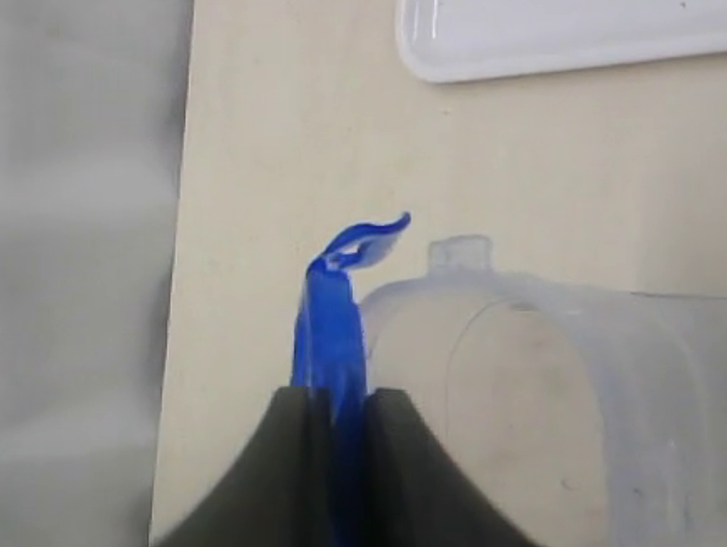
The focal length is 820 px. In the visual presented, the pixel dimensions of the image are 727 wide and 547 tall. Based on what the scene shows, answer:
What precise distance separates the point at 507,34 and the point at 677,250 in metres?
0.12

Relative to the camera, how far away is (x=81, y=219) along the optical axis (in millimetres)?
529

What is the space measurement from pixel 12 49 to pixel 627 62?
35.9 centimetres

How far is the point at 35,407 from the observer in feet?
1.72

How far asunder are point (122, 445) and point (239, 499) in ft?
1.69

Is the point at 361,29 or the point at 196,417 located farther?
the point at 196,417

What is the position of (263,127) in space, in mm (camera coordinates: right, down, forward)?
(-61, -88, 496)

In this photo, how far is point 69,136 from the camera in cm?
51.8

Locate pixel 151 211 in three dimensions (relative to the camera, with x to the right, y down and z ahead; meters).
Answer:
(-0.145, -0.042, 0.560)

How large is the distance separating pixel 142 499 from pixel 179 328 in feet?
0.41

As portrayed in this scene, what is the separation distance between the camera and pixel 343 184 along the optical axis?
0.44 meters

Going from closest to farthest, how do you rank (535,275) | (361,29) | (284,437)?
1. (284,437)
2. (535,275)
3. (361,29)

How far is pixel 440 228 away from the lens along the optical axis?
38.8 cm

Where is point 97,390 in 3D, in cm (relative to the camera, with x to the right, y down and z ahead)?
(-17.8, 7.8, 55.1)

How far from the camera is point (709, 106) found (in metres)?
0.30

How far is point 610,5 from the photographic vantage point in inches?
12.73

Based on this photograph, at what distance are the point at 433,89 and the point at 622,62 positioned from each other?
10.1 cm

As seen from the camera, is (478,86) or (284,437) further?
(478,86)

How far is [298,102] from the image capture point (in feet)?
1.54

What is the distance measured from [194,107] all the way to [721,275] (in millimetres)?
371

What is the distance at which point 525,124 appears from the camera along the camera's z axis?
0.35m

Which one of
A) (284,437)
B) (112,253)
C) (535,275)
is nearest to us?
(284,437)

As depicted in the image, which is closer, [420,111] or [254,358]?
[420,111]
